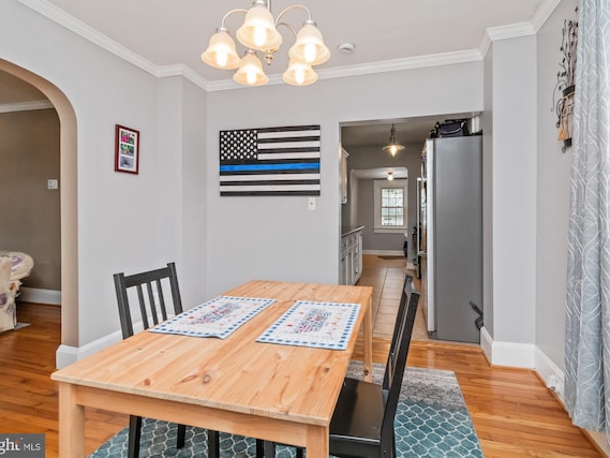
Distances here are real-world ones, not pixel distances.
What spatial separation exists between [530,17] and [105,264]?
145 inches

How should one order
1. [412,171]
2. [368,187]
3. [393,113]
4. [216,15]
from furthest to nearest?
[368,187] → [412,171] → [393,113] → [216,15]

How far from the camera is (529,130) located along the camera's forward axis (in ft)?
8.22

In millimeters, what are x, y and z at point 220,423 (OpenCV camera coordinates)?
(-221, 508, 905)

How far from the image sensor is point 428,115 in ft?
10.0

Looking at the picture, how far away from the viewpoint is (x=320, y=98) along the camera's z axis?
3.33m

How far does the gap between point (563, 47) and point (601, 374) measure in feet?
6.09

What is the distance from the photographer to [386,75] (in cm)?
314

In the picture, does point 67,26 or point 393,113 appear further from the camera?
point 393,113

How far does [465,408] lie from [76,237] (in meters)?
2.90

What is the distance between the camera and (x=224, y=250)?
3.66 metres

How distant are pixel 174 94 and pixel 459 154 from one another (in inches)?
106

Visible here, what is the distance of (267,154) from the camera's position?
3475 mm

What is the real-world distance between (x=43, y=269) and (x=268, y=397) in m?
4.82

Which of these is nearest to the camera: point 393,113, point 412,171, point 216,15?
point 216,15

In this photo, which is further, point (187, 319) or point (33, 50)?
point (33, 50)

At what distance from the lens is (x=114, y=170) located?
9.48 feet

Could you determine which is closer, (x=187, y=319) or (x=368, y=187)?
(x=187, y=319)

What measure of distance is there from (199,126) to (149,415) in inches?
122

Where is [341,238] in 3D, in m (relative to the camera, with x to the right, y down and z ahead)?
(0.40, 0.10, 3.69)

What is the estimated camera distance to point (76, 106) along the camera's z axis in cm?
256

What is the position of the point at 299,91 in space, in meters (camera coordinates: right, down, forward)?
(-0.05, -1.35, 3.38)

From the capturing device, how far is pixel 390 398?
108 cm
